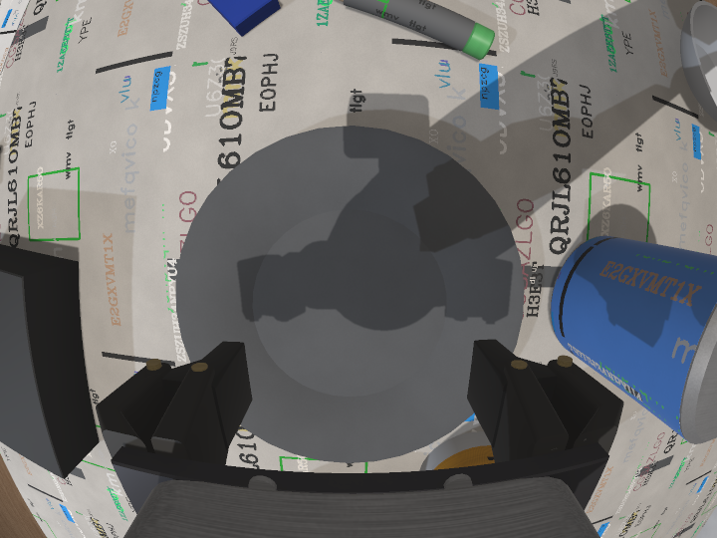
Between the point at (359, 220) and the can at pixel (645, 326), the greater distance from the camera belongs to the point at (359, 220).
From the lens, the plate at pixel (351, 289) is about 18 centimetres away.
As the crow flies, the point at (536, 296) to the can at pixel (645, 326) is 8 centimetres.
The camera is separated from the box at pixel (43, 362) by 14 centimetres.
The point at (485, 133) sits 17 centimetres from the camera.
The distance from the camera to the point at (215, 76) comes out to 16 centimetres.
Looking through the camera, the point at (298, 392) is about 18 centimetres away.
